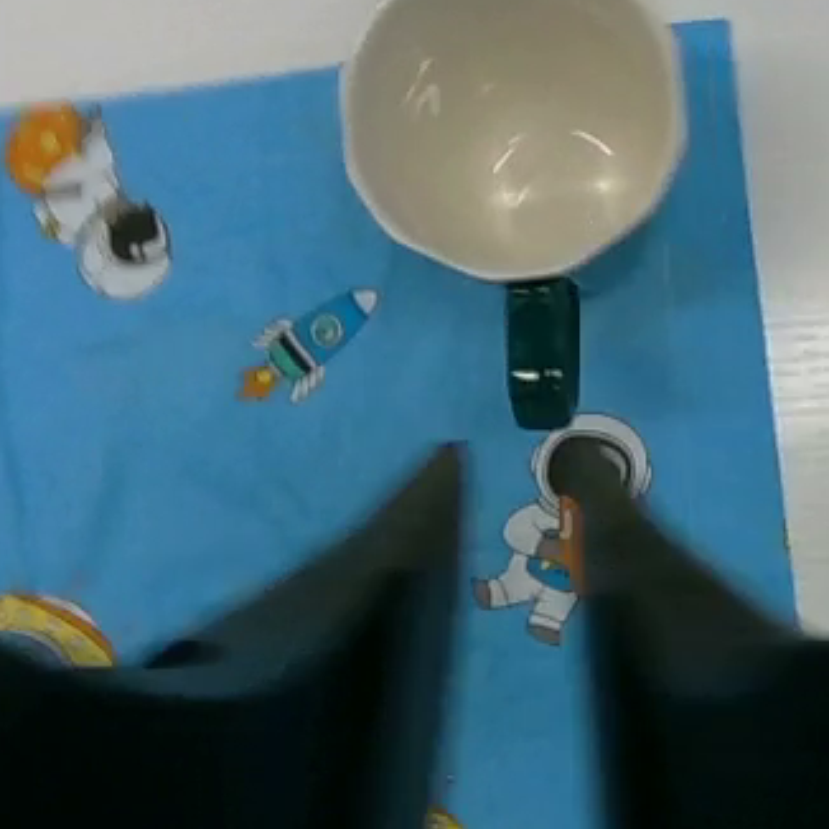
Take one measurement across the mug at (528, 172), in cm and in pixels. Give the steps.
Real span: about 7.5 cm
Endpoints: (416, 251), (678, 67)
Apparent span = sqrt((678 - 416)^2 + (251 - 67)^2) = 320 px
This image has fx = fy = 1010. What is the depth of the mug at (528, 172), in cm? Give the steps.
Depth = focal length * real span / apparent span = 1010 * 7.5 / 320 = 23.7 cm
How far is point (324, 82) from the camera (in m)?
0.360
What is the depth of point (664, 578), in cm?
9.2
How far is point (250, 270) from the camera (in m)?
0.357
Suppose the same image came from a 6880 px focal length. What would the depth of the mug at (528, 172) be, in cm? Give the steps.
Depth = focal length * real span / apparent span = 6880 * 7.5 / 320 = 161.2 cm
